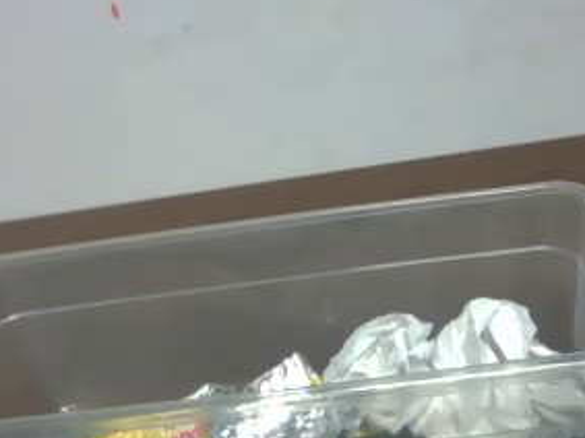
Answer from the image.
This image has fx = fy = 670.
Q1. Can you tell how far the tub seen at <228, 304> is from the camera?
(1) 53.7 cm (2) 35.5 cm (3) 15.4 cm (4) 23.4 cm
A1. (2) 35.5 cm

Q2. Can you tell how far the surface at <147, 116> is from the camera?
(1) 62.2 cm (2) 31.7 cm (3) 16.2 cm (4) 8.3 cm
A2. (1) 62.2 cm

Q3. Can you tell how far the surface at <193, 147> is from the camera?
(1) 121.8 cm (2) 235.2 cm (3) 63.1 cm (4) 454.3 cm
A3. (3) 63.1 cm

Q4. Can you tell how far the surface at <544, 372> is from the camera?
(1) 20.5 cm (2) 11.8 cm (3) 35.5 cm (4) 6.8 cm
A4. (1) 20.5 cm

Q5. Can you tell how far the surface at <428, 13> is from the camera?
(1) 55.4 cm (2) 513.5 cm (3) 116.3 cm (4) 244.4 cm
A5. (1) 55.4 cm

